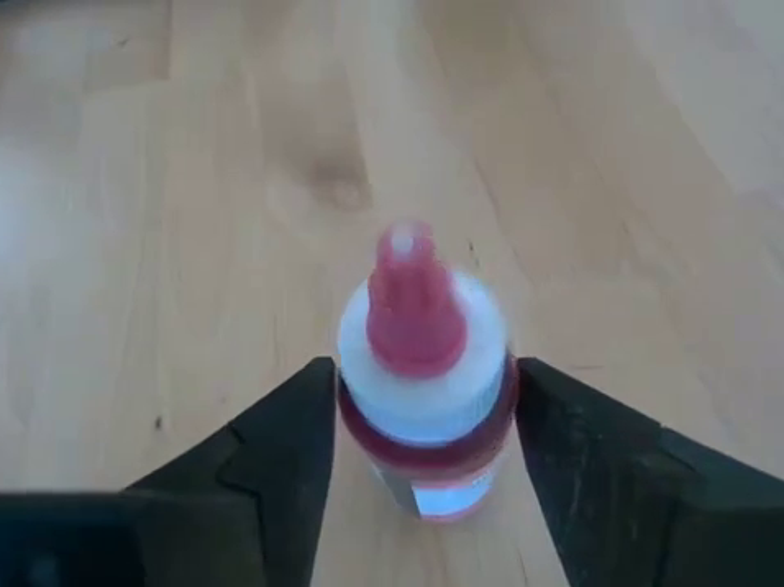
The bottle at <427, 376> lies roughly 2.4 centimeters from the fingertips.
